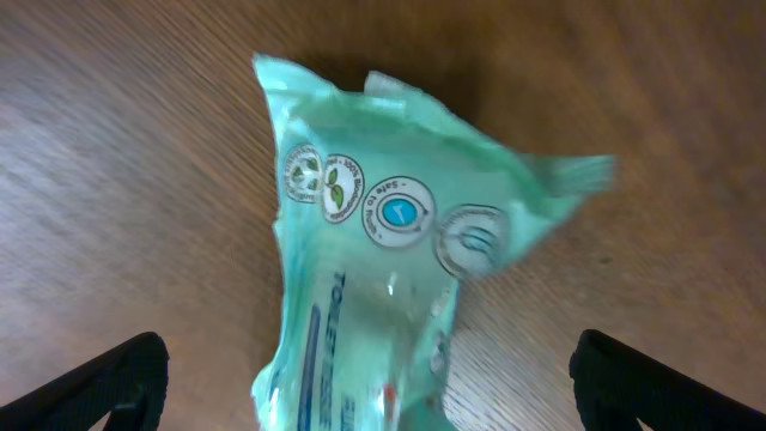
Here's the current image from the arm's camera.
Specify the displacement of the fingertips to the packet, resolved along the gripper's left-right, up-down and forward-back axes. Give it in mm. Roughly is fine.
right: 7 mm; up: 41 mm; back: 2 mm
